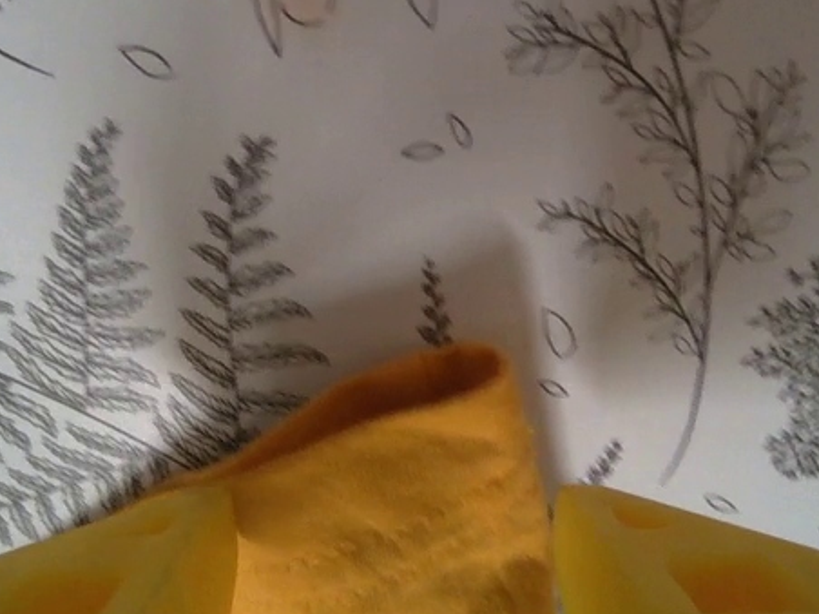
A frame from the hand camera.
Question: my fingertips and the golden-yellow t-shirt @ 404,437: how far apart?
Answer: 1.0 cm

